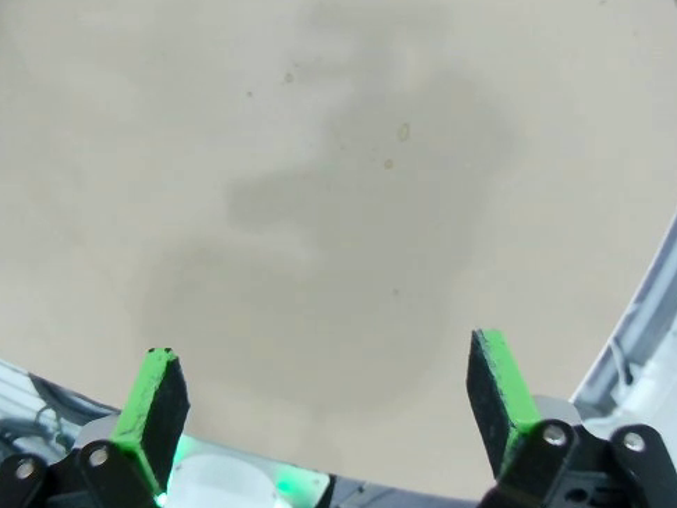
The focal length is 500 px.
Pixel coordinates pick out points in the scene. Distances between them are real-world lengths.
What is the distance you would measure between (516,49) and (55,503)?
322 mm

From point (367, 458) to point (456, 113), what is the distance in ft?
0.94

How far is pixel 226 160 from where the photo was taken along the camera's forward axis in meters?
0.31

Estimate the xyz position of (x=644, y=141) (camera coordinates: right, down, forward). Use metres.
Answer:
(0.221, -0.079, 0.312)

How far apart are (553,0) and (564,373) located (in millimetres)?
286

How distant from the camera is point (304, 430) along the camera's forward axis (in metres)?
0.40

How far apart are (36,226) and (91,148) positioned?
0.08 m

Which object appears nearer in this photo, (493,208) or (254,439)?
(493,208)

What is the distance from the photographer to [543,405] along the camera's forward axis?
0.358 feet

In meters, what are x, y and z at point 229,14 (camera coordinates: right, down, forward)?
(-0.065, -0.144, 0.276)

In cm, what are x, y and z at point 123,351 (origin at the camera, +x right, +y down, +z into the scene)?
(-16.6, 7.7, 36.3)

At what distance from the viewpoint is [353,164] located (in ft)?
1.03

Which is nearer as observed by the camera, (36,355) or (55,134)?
(55,134)

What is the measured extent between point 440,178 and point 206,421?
10.38 inches

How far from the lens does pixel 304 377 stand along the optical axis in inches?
14.76

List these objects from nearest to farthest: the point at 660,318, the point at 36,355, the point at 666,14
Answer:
the point at 666,14
the point at 36,355
the point at 660,318

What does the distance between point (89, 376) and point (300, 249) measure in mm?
210

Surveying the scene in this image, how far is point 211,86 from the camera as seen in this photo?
0.29 meters

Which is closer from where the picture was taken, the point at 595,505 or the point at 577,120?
the point at 595,505

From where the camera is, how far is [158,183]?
31.5 centimetres

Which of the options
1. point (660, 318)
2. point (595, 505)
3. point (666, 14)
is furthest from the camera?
point (660, 318)

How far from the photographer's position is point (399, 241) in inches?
13.20

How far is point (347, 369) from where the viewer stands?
37.3 cm
